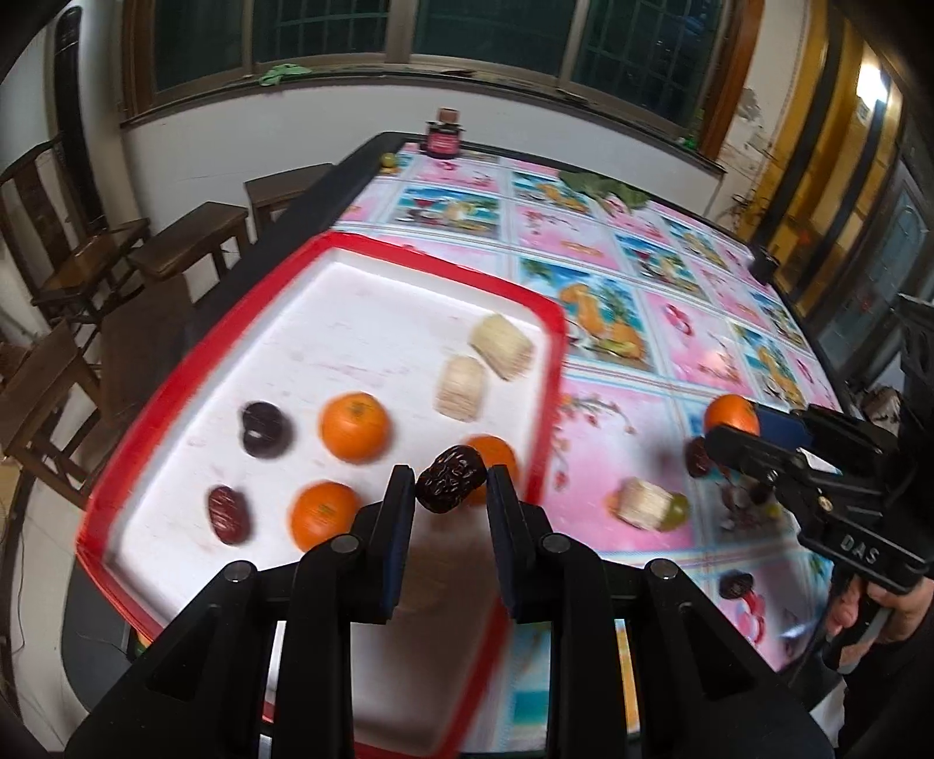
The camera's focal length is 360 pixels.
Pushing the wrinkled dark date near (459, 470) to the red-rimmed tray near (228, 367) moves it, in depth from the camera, farther
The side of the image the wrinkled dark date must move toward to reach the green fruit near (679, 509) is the right.
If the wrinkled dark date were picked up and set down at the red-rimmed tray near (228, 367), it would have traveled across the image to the left.
